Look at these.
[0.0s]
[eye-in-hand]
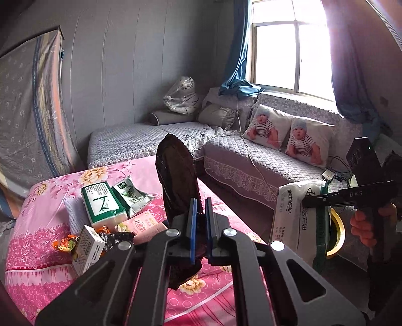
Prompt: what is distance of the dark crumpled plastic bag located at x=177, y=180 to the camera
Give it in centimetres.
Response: From where the picture was taken, the dark crumpled plastic bag located at x=177, y=180 is about 12.9 cm away.

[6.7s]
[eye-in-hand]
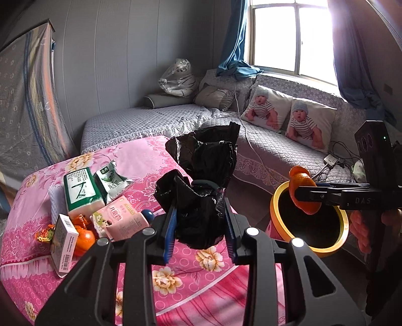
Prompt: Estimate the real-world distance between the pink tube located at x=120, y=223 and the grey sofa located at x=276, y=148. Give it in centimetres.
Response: From the pink tube located at x=120, y=223 to the grey sofa located at x=276, y=148 it is 87.4 cm.

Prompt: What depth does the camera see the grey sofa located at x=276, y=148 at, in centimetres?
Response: From the lens, the grey sofa located at x=276, y=148 is about 84.4 cm away.

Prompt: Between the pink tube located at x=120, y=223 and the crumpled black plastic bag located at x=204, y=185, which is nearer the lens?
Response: Between the crumpled black plastic bag located at x=204, y=185 and the pink tube located at x=120, y=223, the one that comes first in depth is the crumpled black plastic bag.

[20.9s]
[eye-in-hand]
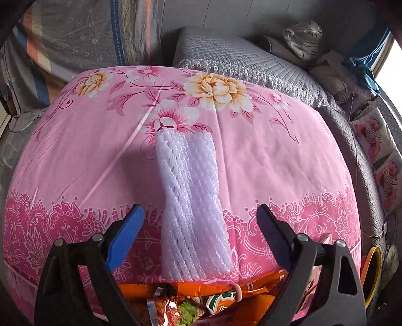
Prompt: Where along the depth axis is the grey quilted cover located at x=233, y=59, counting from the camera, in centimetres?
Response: The distance between the lens and the grey quilted cover located at x=233, y=59 is 65.7 cm.

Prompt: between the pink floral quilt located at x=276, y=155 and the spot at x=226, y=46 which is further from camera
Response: Of the pink floral quilt located at x=276, y=155 and the spot at x=226, y=46, the camera is farther from the spot at x=226, y=46.

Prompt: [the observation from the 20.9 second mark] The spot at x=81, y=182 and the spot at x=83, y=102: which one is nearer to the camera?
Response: Of the spot at x=83, y=102 and the spot at x=81, y=182, the one nearer the lens is the spot at x=81, y=182.

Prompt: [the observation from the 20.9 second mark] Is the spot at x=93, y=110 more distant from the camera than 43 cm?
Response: No.

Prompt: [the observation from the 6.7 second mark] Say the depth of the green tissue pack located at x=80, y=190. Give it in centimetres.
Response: The camera sees the green tissue pack located at x=80, y=190 at a depth of 25.8 cm.

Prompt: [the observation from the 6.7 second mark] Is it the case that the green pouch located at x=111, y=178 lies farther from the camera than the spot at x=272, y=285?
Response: Yes.

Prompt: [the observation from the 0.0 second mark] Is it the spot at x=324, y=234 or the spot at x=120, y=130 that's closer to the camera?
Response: Of the spot at x=324, y=234 and the spot at x=120, y=130, nearest the camera position is the spot at x=324, y=234.

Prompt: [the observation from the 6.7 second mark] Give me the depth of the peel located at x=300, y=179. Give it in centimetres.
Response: Relative to the camera, the peel located at x=300, y=179 sits at a depth of 17.4 cm.

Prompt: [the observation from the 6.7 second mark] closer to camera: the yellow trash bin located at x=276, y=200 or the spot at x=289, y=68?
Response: Between the yellow trash bin located at x=276, y=200 and the spot at x=289, y=68, the one that comes first in depth is the yellow trash bin located at x=276, y=200.

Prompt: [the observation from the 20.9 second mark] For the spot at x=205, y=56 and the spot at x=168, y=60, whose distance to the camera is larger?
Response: When the spot at x=205, y=56 and the spot at x=168, y=60 are compared by camera distance, the farther is the spot at x=168, y=60.

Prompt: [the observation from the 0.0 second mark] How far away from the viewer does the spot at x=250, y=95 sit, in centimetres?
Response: From the lens, the spot at x=250, y=95 is about 163.0 cm away.

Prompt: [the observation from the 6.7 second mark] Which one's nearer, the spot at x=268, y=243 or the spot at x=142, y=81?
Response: Of the spot at x=268, y=243 and the spot at x=142, y=81, nearest the camera position is the spot at x=268, y=243.

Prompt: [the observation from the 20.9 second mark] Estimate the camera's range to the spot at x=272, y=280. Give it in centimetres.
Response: The spot at x=272, y=280 appears at a camera distance of 10.3 cm.

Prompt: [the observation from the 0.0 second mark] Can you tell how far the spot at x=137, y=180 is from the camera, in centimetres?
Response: As far as I can tell, the spot at x=137, y=180 is 48.0 cm from the camera.

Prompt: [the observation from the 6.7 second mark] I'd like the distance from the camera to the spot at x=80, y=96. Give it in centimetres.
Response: The spot at x=80, y=96 is at a depth of 122.1 cm.

